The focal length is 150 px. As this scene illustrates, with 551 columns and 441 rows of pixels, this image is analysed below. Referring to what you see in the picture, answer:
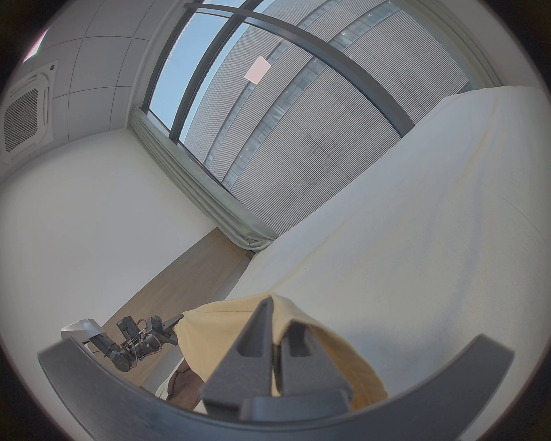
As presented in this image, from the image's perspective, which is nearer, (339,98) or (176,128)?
(339,98)

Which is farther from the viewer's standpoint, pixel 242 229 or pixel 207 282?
pixel 242 229

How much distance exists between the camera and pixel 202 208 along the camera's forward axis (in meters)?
1.331

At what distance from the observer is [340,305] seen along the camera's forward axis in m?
0.265

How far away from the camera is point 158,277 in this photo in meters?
0.843

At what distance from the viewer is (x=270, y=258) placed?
3.145 ft

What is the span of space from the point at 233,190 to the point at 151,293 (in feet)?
3.548

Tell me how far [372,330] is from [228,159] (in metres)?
1.427

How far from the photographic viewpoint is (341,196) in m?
0.806

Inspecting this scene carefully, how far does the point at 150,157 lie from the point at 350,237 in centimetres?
209.5

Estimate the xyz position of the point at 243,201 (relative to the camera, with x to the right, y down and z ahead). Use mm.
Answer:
(-294, -185, 1388)

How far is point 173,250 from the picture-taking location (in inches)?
41.20

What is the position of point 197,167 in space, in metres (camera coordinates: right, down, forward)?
(-0.715, -0.501, 1.250)

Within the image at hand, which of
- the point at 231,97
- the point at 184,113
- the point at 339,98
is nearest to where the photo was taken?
the point at 339,98

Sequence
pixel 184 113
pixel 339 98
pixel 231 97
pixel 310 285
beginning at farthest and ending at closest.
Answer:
1. pixel 184 113
2. pixel 231 97
3. pixel 339 98
4. pixel 310 285

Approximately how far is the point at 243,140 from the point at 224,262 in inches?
40.91

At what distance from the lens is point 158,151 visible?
1.247 meters

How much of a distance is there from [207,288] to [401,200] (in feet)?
4.020

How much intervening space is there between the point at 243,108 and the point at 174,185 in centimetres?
104.3

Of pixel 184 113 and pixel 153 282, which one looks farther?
pixel 184 113

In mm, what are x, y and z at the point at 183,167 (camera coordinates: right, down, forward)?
(-868, -508, 1235)

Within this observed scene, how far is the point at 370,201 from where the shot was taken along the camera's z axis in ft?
1.562

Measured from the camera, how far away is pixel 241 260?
1.317 meters
